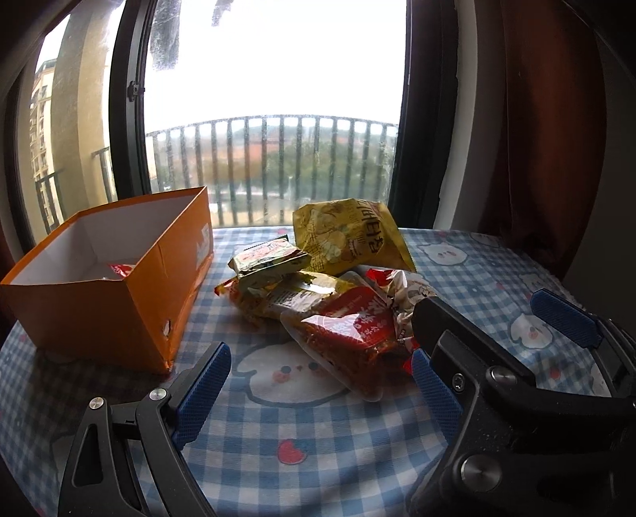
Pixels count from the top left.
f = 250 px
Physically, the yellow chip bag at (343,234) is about 155 millimetres in length.
